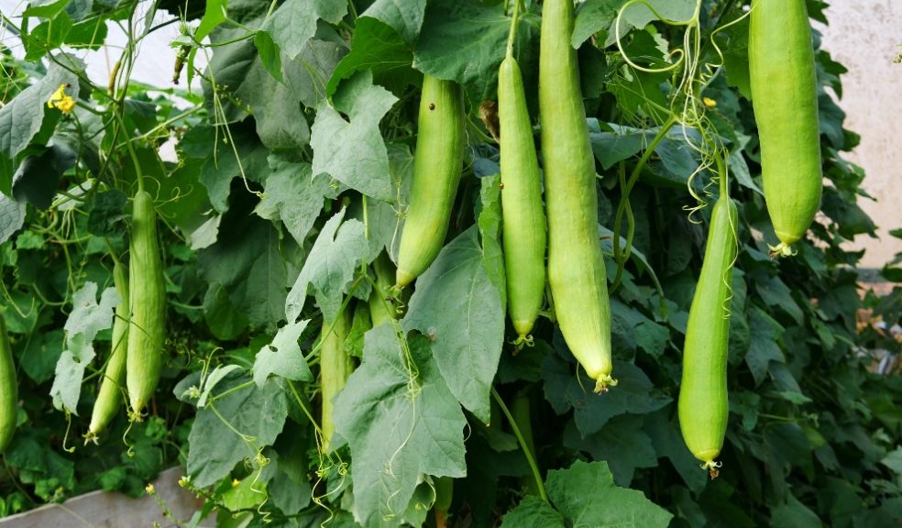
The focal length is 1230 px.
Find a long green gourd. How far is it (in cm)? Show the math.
Location: (708, 342)
Edge pixels: (702, 466), (724, 193)
Size in pixels = sqrt((724 - 702)**2 + (466 - 193)**2) = 274 px
Actual size ~ 26.2 cm
Distance = focal length * actual size / size in pixels = 1230 * 26.2 / 274 = 117.6 cm
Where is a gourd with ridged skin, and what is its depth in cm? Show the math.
Location: (520, 203)
Edge pixels: (511, 54), (528, 340)
Size in pixels = sqrt((528 - 511)**2 + (340 - 54)**2) = 287 px
Actual size ~ 28.1 cm
Distance = focal length * actual size / size in pixels = 1230 * 28.1 / 287 = 120.4 cm
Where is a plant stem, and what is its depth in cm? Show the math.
Location: (522, 445)
Edge pixels: (493, 387), (547, 501)
Size in pixels = sqrt((547 - 493)**2 + (501 - 387)**2) = 126 px
Actual size ~ 15.3 cm
Distance = focal length * actual size / size in pixels = 1230 * 15.3 / 126 = 149.4 cm
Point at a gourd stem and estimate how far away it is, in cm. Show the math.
Location: (625, 201)
Edge pixels: (610, 289), (671, 115)
Size in pixels = sqrt((671 - 610)**2 + (289 - 115)**2) = 184 px
Actual size ~ 21.0 cm
Distance = focal length * actual size / size in pixels = 1230 * 21.0 / 184 = 140.4 cm
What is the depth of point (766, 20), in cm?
105.4
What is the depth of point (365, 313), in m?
1.56
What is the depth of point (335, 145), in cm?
129.4
